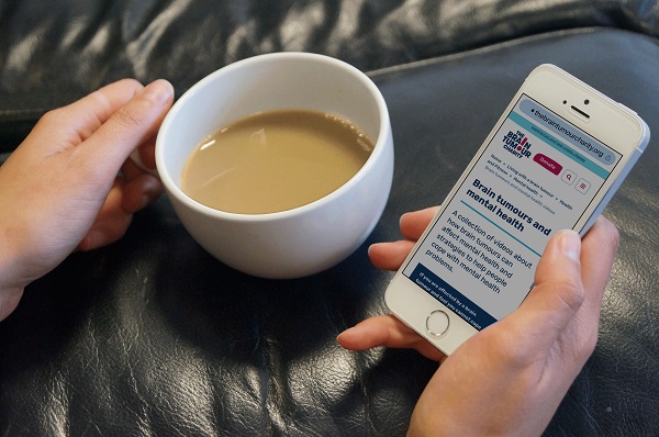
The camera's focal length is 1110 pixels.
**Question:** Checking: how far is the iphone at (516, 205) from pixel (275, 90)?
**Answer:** 12.1 cm

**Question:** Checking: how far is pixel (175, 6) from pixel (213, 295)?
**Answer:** 17.9 cm

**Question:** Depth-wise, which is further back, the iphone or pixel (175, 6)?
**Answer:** Pixel (175, 6)

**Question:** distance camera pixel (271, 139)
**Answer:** 46.8 cm

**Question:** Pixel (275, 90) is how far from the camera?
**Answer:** 47.5 cm

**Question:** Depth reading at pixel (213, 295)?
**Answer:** 44.8 cm

